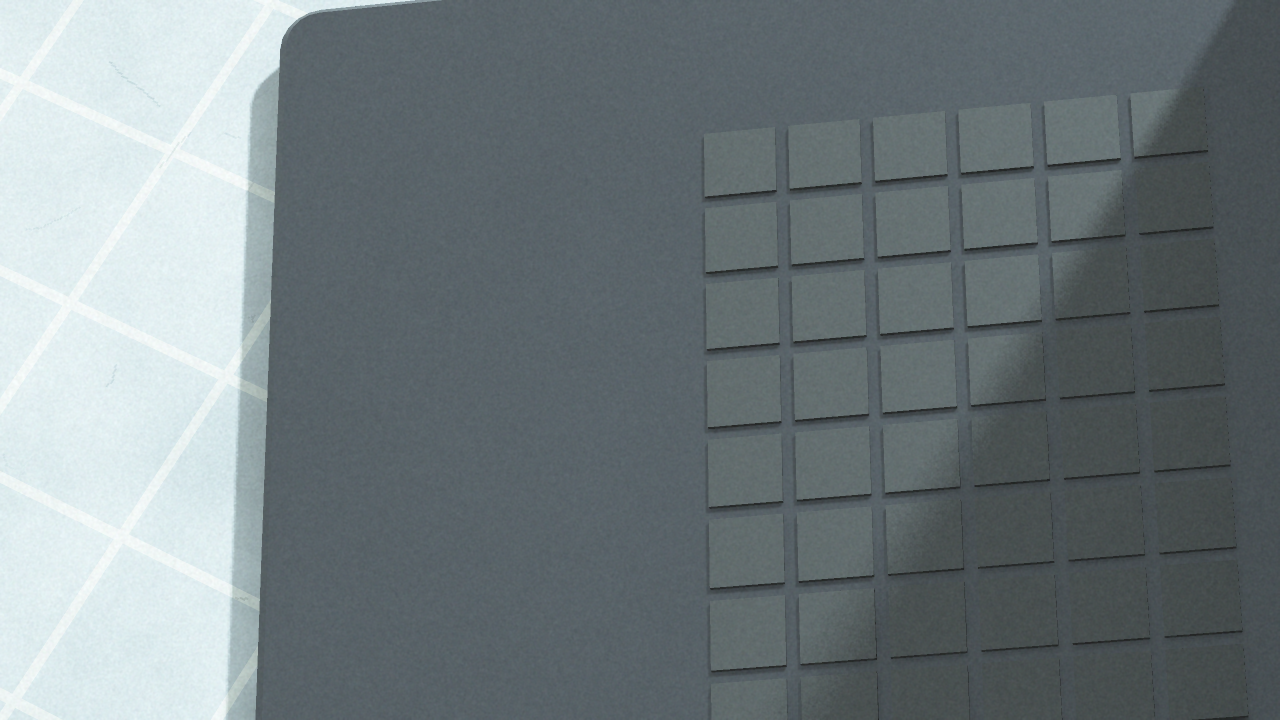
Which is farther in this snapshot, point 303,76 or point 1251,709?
point 303,76

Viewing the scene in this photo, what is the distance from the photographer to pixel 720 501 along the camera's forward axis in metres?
0.97

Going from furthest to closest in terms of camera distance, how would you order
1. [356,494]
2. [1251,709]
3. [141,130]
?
[141,130] > [356,494] > [1251,709]

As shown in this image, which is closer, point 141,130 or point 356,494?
point 356,494

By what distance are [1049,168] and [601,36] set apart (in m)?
0.11

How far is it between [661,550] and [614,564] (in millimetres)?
10

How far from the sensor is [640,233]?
1.00 meters

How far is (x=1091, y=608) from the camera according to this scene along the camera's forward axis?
0.94m

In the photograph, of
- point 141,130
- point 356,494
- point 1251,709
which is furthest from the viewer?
point 141,130

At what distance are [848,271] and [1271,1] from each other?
11.2 centimetres

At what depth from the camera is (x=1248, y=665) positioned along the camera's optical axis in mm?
929

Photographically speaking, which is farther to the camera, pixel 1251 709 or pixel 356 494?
pixel 356 494

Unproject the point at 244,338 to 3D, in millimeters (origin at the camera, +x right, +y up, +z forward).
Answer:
(-89, 5, 1021)

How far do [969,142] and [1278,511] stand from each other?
11.3 centimetres

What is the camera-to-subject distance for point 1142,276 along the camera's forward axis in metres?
0.97

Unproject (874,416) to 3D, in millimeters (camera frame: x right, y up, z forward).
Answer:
(50, -12, 970)

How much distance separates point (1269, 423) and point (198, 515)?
9.32 inches

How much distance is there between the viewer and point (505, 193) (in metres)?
1.01

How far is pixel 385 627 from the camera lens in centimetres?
96.9

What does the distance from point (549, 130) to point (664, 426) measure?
0.265 ft

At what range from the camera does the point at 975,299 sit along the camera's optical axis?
0.98 m

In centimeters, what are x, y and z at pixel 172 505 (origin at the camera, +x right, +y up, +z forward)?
(-10.4, -3.2, 100.5)

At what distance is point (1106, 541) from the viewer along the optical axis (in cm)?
94.6
